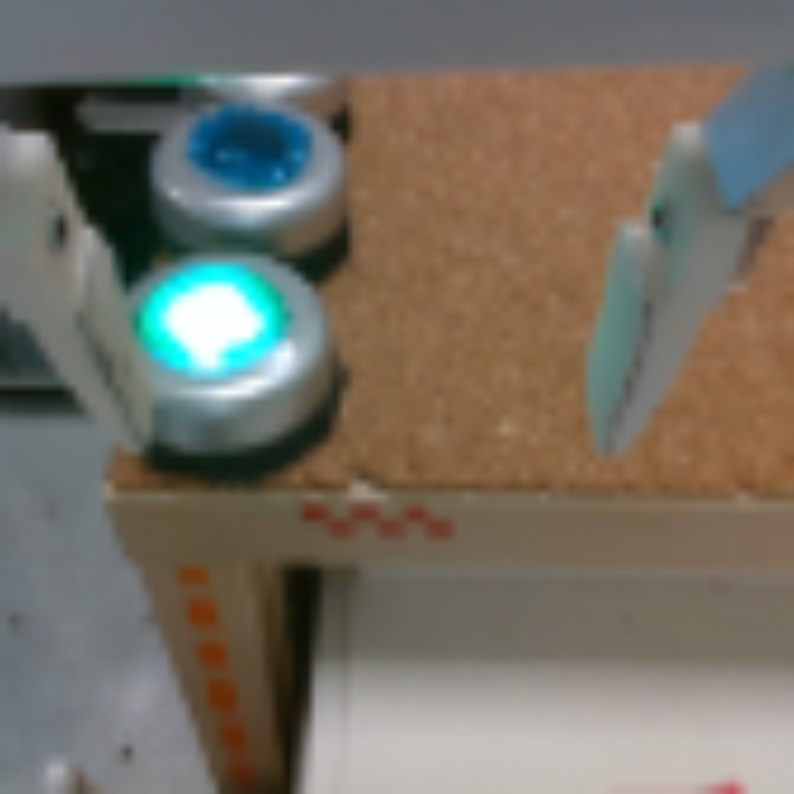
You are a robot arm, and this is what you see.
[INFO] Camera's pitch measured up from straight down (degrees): 41
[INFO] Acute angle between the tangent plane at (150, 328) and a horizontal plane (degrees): 18
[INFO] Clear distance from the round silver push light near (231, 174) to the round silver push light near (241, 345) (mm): 18
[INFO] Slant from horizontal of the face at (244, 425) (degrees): 73
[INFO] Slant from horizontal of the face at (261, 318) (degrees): 14
